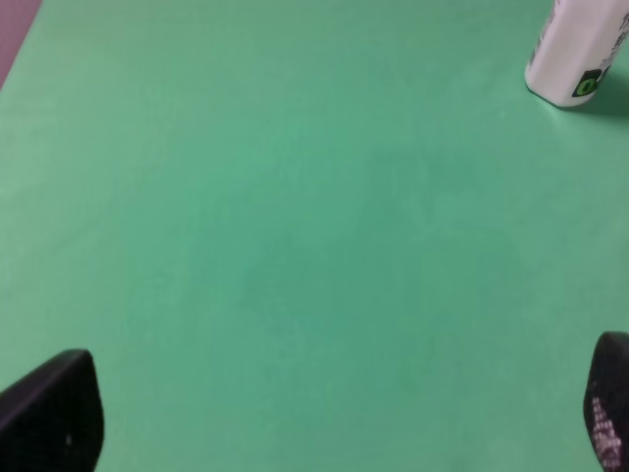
Which is at less depth: the point at (x=79, y=78) or the point at (x=293, y=366)?
Answer:
The point at (x=293, y=366).
How far is the point at (x=22, y=32) from me, looking through this camera? (in inches)
Answer:
21.1 in.
Need depth of the point at (x=606, y=126) from the camera. (in inches)
Answer:
19.2 in.
the depth at the point at (x=445, y=84)? (in inches)
Answer:
20.1 in.
What's the depth to the point at (x=287, y=87)? (in inches)
Answer:
20.0 in.
Where along the depth axis is the point at (x=56, y=135), counting from the camera? (in inches)
Answer:
18.7 in.
